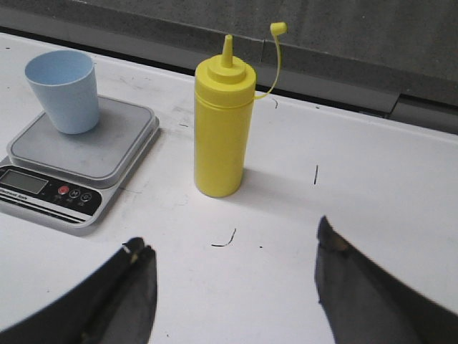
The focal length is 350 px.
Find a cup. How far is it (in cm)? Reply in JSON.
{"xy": [61, 75], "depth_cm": 44.4}
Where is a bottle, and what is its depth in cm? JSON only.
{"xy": [225, 97], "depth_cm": 33.4}
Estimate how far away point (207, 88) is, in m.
0.333
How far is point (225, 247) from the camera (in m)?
0.406
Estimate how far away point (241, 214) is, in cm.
43.8
